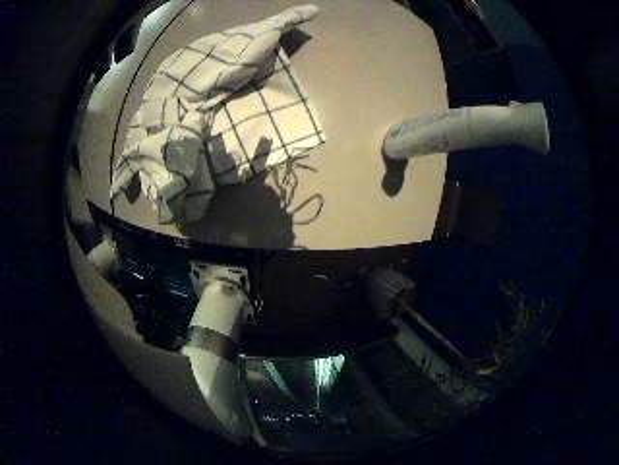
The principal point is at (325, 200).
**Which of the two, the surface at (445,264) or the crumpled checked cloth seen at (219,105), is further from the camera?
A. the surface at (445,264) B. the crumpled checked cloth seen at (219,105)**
A

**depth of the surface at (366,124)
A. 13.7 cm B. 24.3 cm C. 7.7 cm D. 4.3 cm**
B

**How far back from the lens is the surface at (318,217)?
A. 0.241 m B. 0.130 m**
A

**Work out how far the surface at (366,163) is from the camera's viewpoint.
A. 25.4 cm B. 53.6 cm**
A

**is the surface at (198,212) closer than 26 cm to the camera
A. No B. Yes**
B

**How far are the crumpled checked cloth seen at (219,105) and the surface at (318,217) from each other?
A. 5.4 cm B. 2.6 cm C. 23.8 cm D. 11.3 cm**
C

